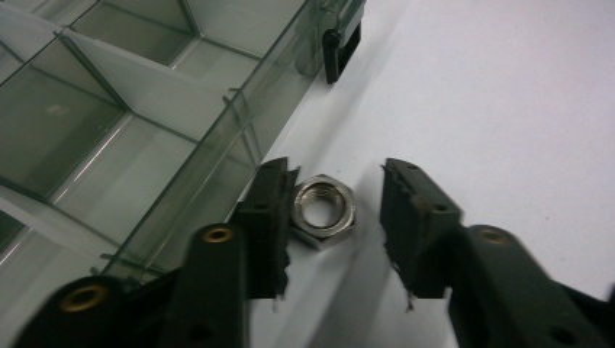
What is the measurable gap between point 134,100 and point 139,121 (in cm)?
1.3

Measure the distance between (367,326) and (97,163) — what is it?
0.376ft

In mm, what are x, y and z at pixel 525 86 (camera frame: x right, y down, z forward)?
(92, -37, 132)

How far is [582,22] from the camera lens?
14.7cm

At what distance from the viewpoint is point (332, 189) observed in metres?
0.103

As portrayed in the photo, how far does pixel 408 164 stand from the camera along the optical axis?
89 mm

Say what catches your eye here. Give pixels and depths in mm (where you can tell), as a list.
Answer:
- clear compartment box (216, 155)
- steel nut (325, 210): 109 mm

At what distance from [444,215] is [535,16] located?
0.472 ft

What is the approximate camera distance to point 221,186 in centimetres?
9.8

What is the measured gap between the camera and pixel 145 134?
12.6cm

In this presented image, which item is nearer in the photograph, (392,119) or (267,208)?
(267,208)

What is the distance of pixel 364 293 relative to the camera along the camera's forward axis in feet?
0.325

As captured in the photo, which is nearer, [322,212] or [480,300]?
[480,300]

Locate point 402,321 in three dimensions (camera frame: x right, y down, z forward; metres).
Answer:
(0.029, 0.045, 0.095)

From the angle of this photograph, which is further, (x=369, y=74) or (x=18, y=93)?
(x=369, y=74)

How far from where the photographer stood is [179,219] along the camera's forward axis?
8.0 centimetres

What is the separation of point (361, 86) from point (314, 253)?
2.90 inches

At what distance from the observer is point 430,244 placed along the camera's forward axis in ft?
0.226
